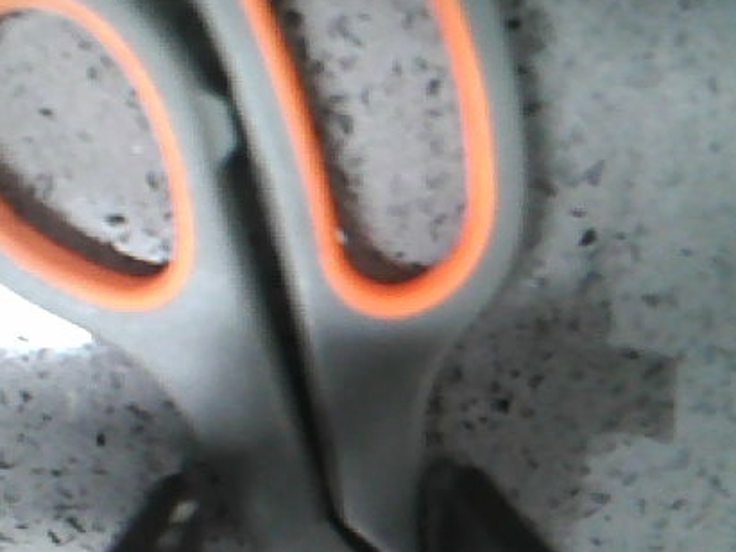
the surface at (40, 294) z distance from camera (metres) = 0.115
viewer distance to the surface at (622, 289) (metres) = 0.130
camera range to the surface at (8, 262) (metres) = 0.114
distance camera to the surface at (215, 391) (metres) = 0.123
point-to-point distance the surface at (8, 262)–the surface at (215, 391) (metres) = 0.033
the surface at (40, 294) ↔ the surface at (115, 190) distance (metres) = 0.018
the surface at (387, 330) depth from viewpoint (metres) = 0.117
